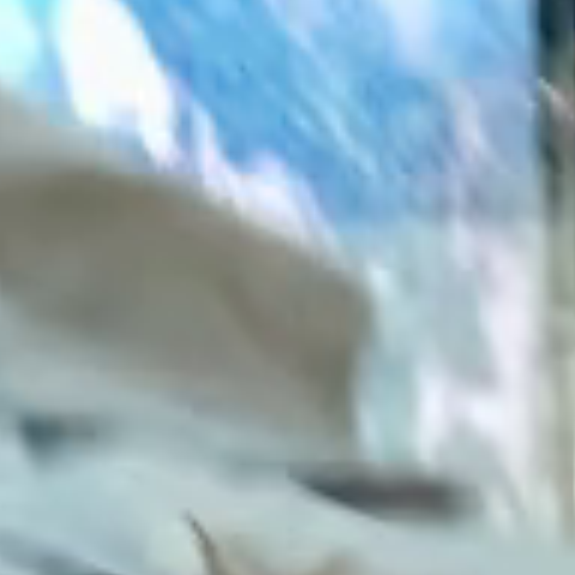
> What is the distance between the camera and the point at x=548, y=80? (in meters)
1.128 meters
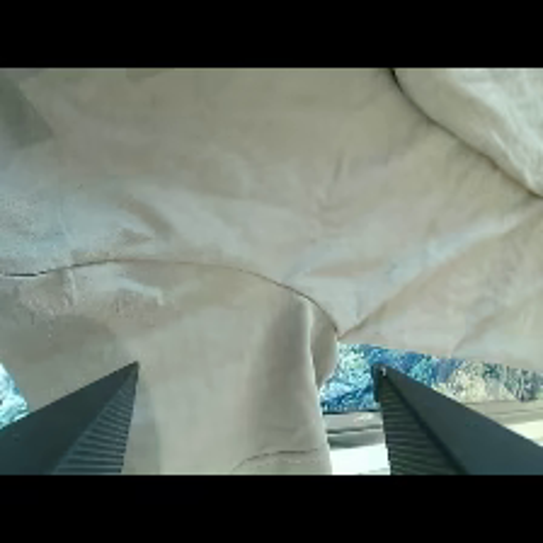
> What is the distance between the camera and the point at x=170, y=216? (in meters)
0.276 meters
